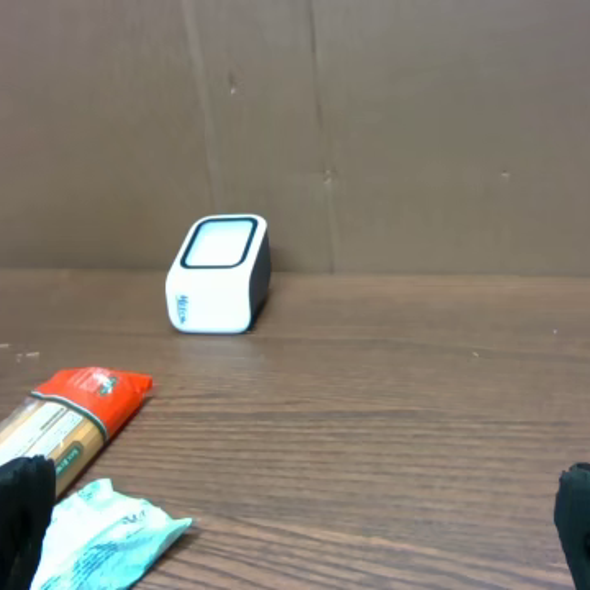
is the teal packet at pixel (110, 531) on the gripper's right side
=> nope
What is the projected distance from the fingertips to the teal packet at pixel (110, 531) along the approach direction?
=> around 5.4 inches
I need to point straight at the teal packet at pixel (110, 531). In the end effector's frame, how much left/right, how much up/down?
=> 4.3 inches to the left, 6.7 inches down
